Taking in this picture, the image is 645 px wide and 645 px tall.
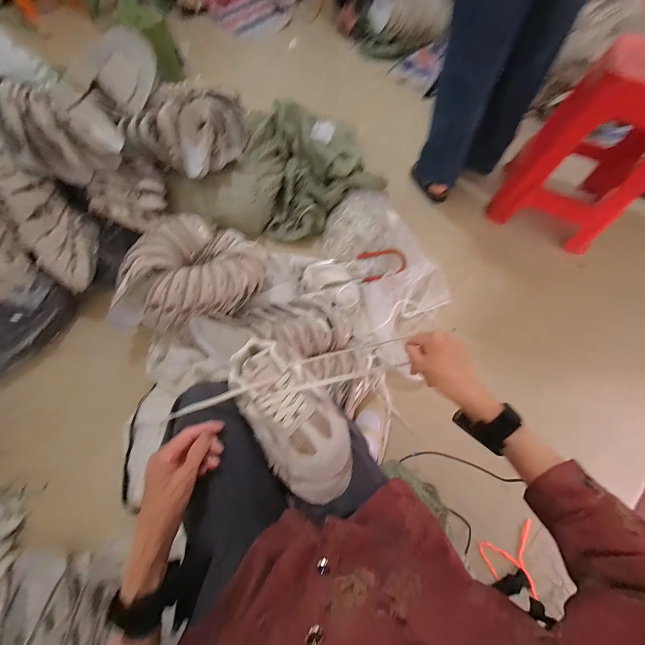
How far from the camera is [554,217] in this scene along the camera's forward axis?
105.2 cm

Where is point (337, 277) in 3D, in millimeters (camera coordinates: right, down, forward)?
(52, -159, 961)

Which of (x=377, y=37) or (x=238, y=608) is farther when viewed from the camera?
(x=377, y=37)

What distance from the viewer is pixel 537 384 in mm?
1032

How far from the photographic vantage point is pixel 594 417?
0.867m

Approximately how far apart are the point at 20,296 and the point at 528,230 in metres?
1.790

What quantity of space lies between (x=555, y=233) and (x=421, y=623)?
1314 mm

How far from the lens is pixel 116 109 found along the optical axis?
916 millimetres

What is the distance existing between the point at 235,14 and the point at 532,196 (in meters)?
2.077

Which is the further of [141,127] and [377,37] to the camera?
[377,37]

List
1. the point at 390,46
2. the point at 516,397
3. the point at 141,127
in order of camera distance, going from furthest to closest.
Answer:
the point at 390,46 → the point at 516,397 → the point at 141,127

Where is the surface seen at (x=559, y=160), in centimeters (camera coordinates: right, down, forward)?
(74.7, -50.9, 85.7)

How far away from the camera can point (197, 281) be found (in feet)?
2.492

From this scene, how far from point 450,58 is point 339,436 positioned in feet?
3.685

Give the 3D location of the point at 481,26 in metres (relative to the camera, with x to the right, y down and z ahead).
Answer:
(0.430, -0.801, 0.736)

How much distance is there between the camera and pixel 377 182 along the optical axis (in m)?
1.052

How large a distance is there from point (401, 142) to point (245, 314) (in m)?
1.082

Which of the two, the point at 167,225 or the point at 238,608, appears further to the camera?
the point at 167,225

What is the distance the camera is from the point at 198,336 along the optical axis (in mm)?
809

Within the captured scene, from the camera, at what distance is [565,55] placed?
110.1 cm

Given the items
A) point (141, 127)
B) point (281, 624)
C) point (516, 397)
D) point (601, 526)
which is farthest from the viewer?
point (516, 397)

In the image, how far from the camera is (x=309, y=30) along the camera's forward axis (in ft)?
5.310

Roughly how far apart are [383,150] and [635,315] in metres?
1.145
